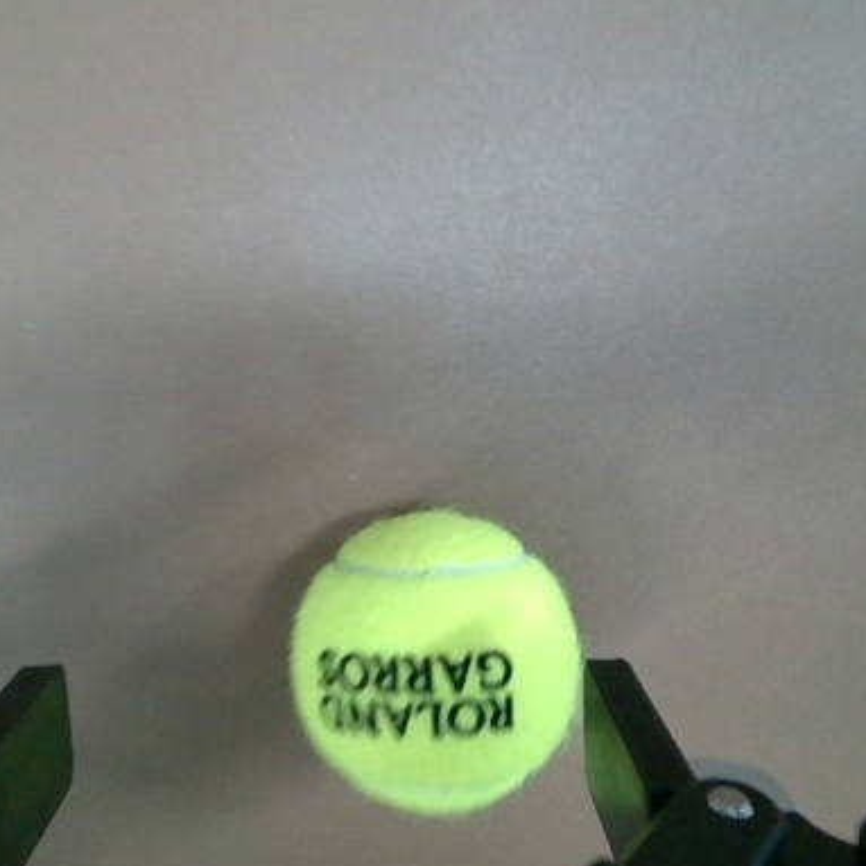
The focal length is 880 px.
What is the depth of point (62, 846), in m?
0.253
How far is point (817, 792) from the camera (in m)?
0.261
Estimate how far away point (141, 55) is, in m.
0.237
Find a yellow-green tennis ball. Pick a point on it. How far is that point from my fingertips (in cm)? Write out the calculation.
Where the fingertips would meet: at (327, 679), depth ≈ 16.4 cm
Yellow-green tennis ball: at (433, 645), depth ≈ 19.4 cm
Forward = object depth - fingertip depth = 19.4 - 16.4 = 3.0 cm
Right of the fingertips ≈ 2.1 cm
Down from the fingertips ≈ 0.3 cm
Distance = sqrt(forward^2 + right^2 + down^2) = sqrt(3.0^2 + 2.1^2 + 0.3^2) = 3.7 cm
